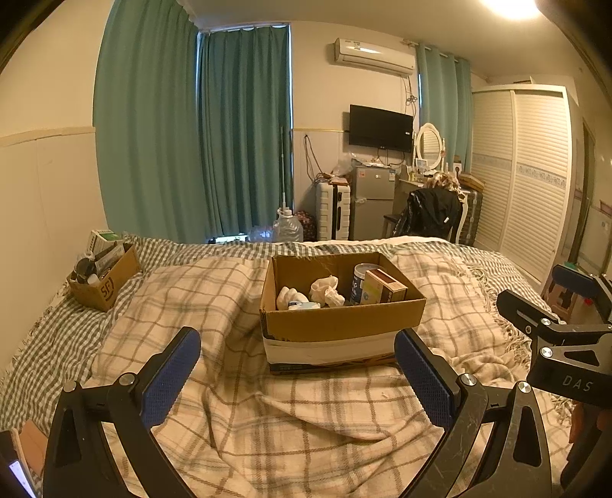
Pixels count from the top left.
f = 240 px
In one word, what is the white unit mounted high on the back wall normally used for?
Cooling
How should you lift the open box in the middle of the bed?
Keep it level and upright
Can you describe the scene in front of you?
You are facing a bed covered with plaid and checked fabric, with an open cardboard box of items in the middle and another box to the left. Behind the bed are teal curtains, a small fridge, a suitcase and a wall-mounted screen. A white louvred wardrobe stands on the right.
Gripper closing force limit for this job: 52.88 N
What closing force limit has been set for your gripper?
52.88 N
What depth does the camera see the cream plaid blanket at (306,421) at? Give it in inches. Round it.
9 inches.
